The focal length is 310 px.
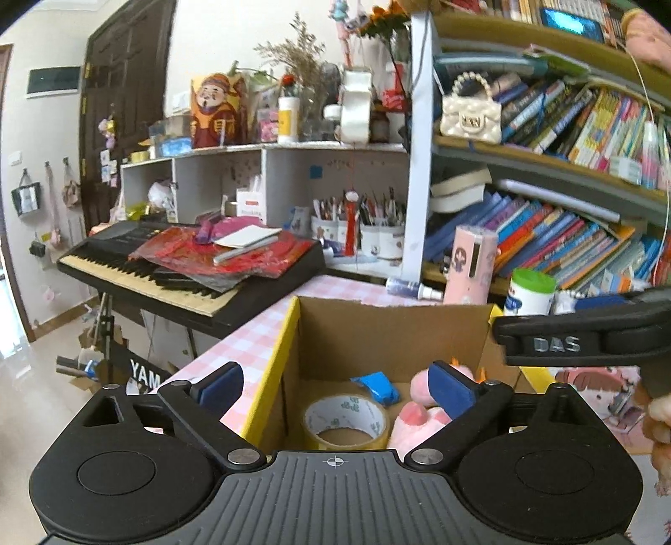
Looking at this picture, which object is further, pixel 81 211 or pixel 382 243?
pixel 81 211

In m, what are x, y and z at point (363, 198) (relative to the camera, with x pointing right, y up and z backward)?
(0.077, 0.264, -0.887)

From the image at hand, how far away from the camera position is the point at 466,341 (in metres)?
0.352

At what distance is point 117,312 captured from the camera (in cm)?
181.6

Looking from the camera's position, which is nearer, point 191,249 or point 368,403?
point 368,403

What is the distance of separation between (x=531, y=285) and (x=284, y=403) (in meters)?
0.451

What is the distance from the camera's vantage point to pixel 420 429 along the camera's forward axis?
22.9 cm

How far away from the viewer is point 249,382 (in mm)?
374

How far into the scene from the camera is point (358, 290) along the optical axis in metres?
0.650

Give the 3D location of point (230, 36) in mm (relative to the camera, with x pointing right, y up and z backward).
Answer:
(-409, 973, -857)

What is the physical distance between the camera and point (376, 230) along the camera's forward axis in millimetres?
824

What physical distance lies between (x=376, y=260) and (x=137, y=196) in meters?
1.045

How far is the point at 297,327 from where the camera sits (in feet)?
1.095

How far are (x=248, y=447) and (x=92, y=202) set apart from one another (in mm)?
2415

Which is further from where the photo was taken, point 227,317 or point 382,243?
point 382,243

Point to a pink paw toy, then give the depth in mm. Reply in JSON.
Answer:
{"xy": [420, 424], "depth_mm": 232}

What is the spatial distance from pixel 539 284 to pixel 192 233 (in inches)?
31.23

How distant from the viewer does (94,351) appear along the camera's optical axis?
1057 mm
